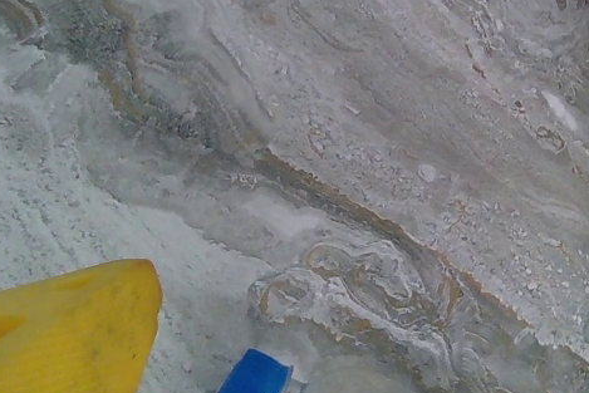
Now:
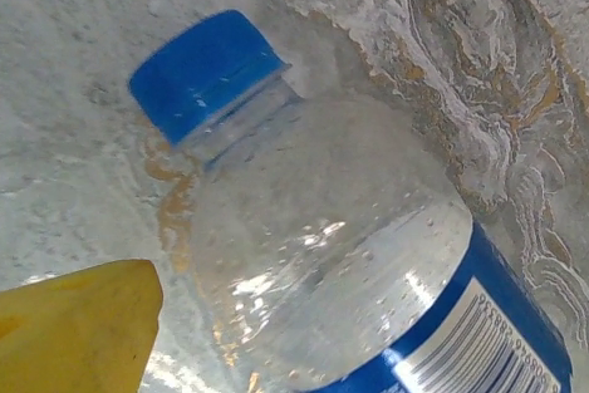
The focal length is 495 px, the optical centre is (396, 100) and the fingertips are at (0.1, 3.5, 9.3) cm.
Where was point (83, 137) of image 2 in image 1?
out of view
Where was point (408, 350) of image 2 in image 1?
out of view
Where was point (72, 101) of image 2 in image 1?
out of view
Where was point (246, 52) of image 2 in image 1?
[267, 374]
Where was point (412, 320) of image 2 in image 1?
out of view
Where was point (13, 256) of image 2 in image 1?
out of view
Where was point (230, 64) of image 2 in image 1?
[261, 387]
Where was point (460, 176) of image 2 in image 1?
[422, 379]
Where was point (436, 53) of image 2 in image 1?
[372, 304]
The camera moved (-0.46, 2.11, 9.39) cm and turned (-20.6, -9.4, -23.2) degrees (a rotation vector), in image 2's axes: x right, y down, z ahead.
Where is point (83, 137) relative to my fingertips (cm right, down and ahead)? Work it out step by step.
Same point in image 1: out of view, so can't triangulate
Depth ≈ 12.3 cm
Right of the camera = (x - centre x) · depth / focal length = (83 - 396) · 12.3 / 495 = -7.8 cm
Down from the camera = (y - centre y) · depth / focal length = (137 - 100) · 12.3 / 495 = 0.9 cm
From the fingertips = (right, down, depth) - fingertips = (-7.8, 0.9, 12.3) - (0.1, 3.5, 9.3) = (-7.9, -2.6, 3.0) cm
Would closing now pinch that exact spot? no
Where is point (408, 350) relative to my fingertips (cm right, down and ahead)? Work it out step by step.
Same point in image 1: out of view, so can't triangulate
Depth ≈ 9.8 cm
Right of the camera = (x - centre x) · depth / focal length = (408 - 396) · 9.8 / 495 = 0.2 cm
Down from the camera = (y - centre y) · depth / focal length = (350 - 100) · 9.8 / 495 = 4.9 cm
From the fingertips = (right, down, depth) - fingertips = (0.2, 4.9, 9.8) - (0.1, 3.5, 9.3) = (0.1, 1.4, 0.5) cm
Would closing now pinch that exact spot? maybe
